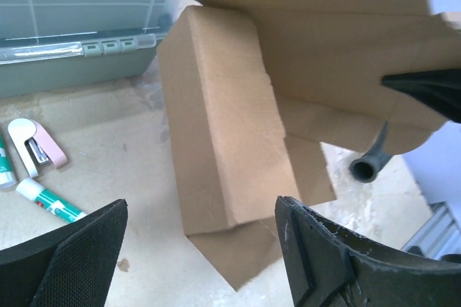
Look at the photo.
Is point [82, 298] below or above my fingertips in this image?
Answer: In the image, point [82, 298] is below the fingertips.
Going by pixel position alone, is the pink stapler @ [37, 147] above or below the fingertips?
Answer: In the frame, the pink stapler @ [37, 147] is above the fingertips.
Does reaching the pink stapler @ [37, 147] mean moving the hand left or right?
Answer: It's left for the pink stapler @ [37, 147].
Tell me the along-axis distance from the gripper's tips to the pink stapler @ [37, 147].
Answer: That'd be 5 in.
